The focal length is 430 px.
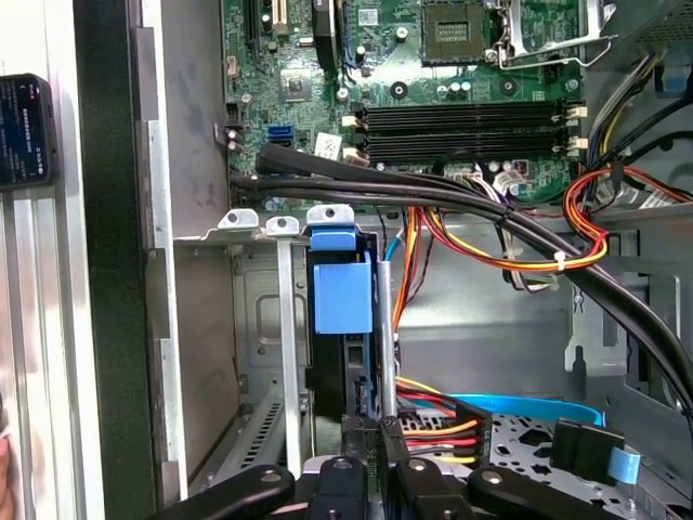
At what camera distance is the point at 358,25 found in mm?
295

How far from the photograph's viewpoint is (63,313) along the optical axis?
1.060 ft

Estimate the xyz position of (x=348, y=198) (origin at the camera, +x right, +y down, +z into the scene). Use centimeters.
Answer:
(0.1, -3.5, 22.6)

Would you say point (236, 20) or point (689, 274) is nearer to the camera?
point (689, 274)

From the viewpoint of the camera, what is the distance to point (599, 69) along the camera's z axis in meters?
0.301

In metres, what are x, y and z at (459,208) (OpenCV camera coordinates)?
(0.063, -0.031, 0.239)

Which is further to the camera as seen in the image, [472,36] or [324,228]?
[472,36]

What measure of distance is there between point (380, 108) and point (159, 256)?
0.197m

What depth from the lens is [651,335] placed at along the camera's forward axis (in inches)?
7.65

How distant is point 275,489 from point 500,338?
0.254 metres

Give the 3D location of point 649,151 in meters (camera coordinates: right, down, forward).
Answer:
(0.216, -0.081, 0.302)

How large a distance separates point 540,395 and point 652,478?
10.0 centimetres

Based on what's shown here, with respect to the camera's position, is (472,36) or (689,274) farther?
(472,36)

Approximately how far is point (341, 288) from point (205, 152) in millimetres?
155

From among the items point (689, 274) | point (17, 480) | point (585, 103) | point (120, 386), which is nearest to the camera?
point (120, 386)

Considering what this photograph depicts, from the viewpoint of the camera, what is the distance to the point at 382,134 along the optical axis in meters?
0.294

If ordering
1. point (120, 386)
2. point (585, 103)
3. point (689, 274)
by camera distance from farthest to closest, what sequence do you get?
point (585, 103) → point (689, 274) → point (120, 386)

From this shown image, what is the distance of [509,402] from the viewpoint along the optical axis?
11.92 inches

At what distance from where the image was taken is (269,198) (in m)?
0.290

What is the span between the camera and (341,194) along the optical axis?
0.227m

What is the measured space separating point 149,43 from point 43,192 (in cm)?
23.7

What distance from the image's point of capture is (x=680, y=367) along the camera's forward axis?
185mm

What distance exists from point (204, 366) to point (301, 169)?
122 mm
